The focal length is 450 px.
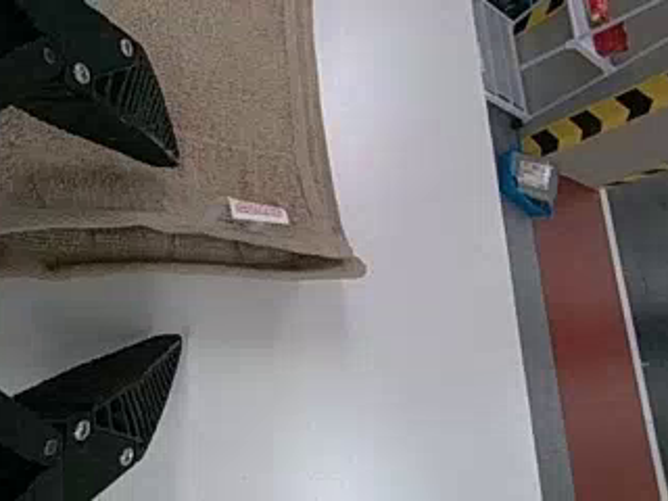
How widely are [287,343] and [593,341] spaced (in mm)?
2377

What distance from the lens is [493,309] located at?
34.8cm

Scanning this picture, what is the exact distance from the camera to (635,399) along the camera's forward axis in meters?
2.316

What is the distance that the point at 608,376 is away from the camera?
2.186 m

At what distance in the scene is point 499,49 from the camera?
2.077m

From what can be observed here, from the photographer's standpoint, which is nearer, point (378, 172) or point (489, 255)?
point (378, 172)

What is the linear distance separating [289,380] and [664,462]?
2.987m

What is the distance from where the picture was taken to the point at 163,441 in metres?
0.192

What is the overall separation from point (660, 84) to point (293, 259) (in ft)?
6.631

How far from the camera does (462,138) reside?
0.374 meters

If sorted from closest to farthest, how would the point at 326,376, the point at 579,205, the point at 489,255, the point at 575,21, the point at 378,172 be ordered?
the point at 326,376 < the point at 378,172 < the point at 489,255 < the point at 575,21 < the point at 579,205

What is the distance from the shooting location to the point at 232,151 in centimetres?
24.1

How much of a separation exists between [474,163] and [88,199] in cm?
29.3

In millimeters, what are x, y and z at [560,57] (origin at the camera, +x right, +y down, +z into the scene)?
(1020, -871, 1995)

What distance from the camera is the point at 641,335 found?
256.9 cm

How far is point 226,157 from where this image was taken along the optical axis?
0.238m

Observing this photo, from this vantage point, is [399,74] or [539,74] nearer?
[399,74]

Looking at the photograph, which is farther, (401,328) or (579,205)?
(579,205)

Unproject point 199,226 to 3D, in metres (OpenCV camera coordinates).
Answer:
(-0.061, -0.011, 0.207)

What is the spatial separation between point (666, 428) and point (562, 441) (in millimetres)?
1186

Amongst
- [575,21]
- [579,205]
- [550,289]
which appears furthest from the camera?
[579,205]

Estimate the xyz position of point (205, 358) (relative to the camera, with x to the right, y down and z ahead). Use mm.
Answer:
(-59, 50, 211)

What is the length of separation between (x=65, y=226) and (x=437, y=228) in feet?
0.770
